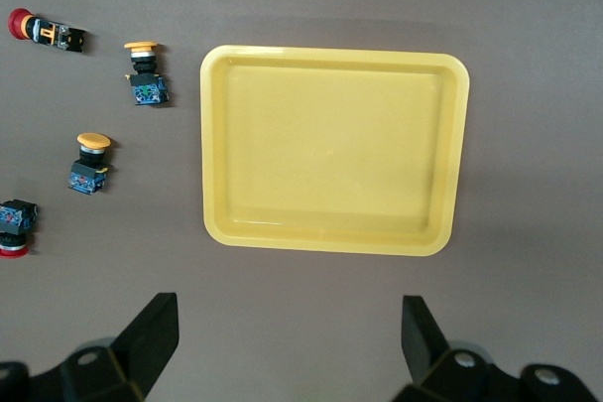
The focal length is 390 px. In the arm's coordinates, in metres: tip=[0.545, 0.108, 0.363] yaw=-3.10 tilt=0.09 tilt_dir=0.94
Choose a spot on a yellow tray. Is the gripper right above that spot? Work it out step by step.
Yellow tray: at (331, 149)
Where the gripper would land: (324, 158)
Error right in the picture ~ 0.011 m
Error up in the picture ~ 0.013 m
Picture right, in the arm's axes = (cos(yaw), sin(yaw)) = (cos(-3.10), sin(-3.10)) = (-0.999, -0.042)
Picture up, in the arm's axes = (-sin(yaw), cos(yaw)) = (0.042, -0.999)
Move = error right * picture right + error up * picture up = 0.011 * (-0.999, -0.042) + 0.013 * (0.042, -0.999) = (-0.010, -0.013) m
Target = tip + move = (0.545, 0.108) + (-0.010, -0.013) = (0.535, 0.095) m
Length of the move = sqrt((-0.010)**2 + (-0.013)**2) = 0.016 m
Lined up (within 0.02 m)? 0.016 < 0.02, so yes
